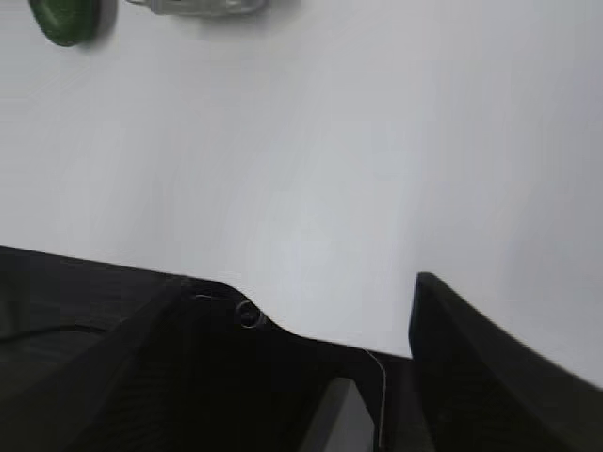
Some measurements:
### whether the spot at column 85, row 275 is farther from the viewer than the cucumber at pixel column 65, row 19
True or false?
true

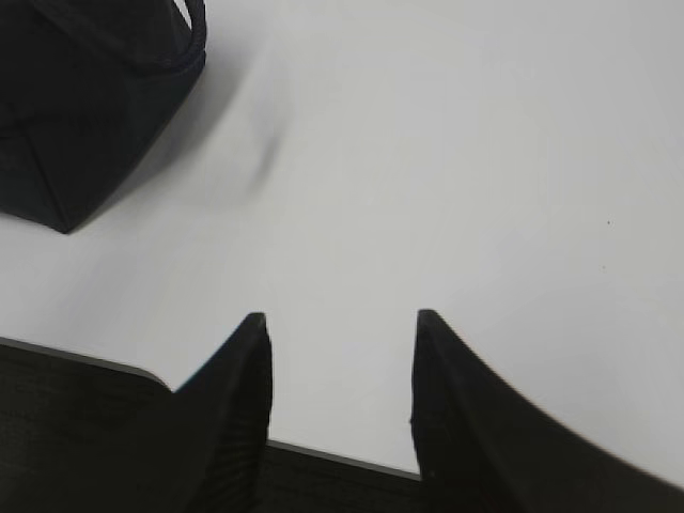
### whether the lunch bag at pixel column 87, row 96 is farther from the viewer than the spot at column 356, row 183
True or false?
false

